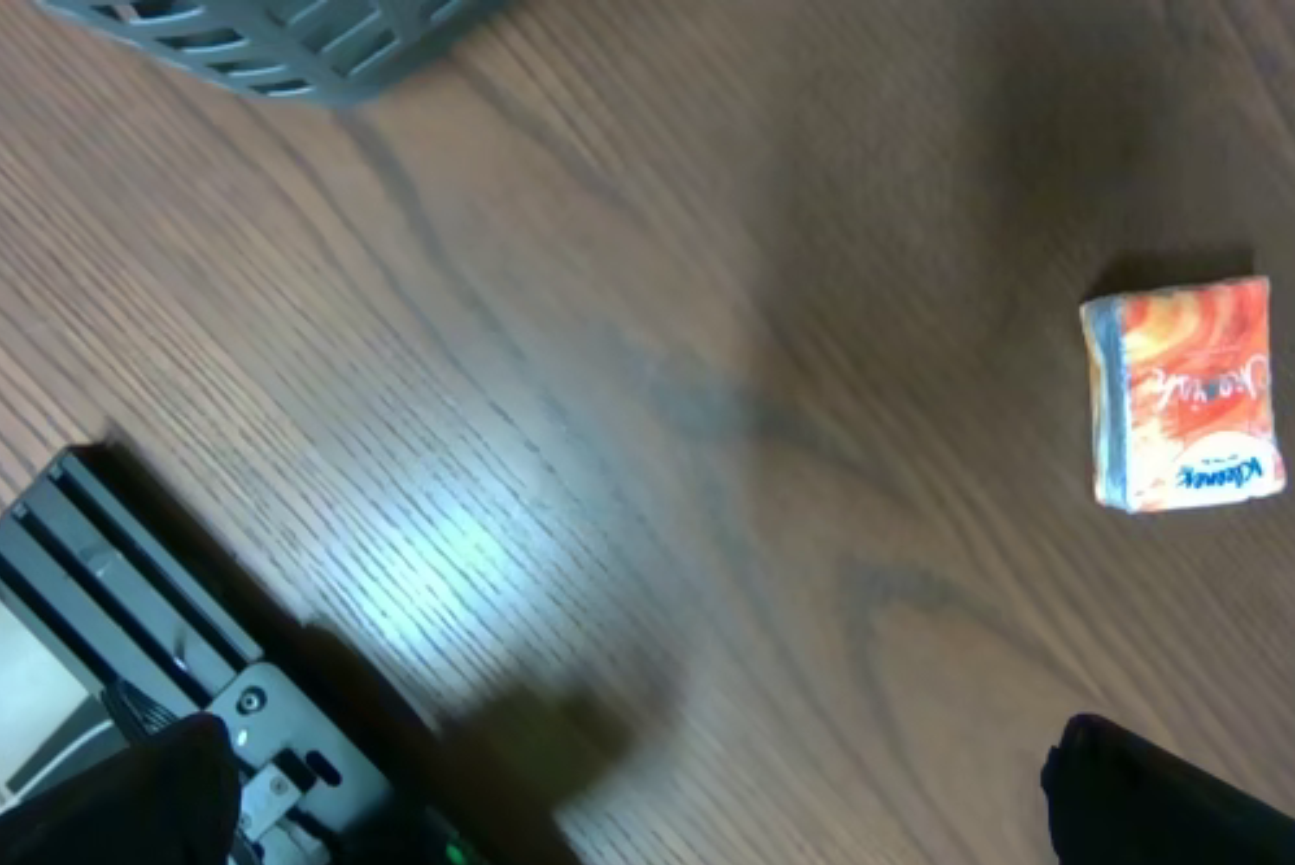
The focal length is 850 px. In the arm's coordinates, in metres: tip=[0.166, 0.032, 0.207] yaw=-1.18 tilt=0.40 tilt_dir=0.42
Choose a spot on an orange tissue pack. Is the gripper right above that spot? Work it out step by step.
Orange tissue pack: at (1179, 338)
Going straight down, the gripper lands at: (638, 530)
Offset right in the image ≈ 0.175 m
Offset up in the image ≈ 0.068 m
Image right, in the arm's axes = (cos(yaw), sin(yaw)) = (cos(-1.18), sin(-1.18)) = (0.381, -0.925)
Image up, in the arm's axes = (-sin(yaw), cos(yaw)) = (0.925, 0.381)
Move = offset right × image right + offset up × image up = 0.175 × (0.381, -0.925) + 0.068 × (0.925, 0.381) = (0.130, -0.136) m
Goal = tip + move = (0.166, 0.032) + (0.130, -0.136) = (0.296, -0.104) m
Distance to move = √(0.130² + (-0.136)²) = 0.188 m
Lined up (within 0.02 m)? 0.188 ≥ 0.02, so no
